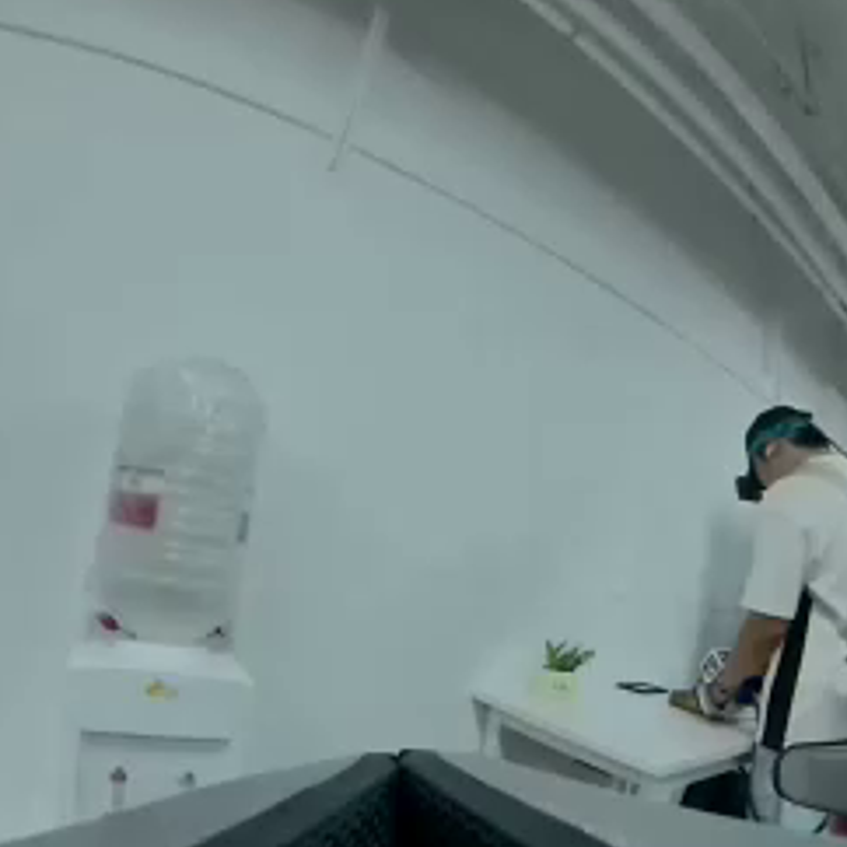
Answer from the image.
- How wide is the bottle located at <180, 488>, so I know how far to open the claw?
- About 24.1 centimeters.
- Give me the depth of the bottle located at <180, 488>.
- About 83.5 centimeters.
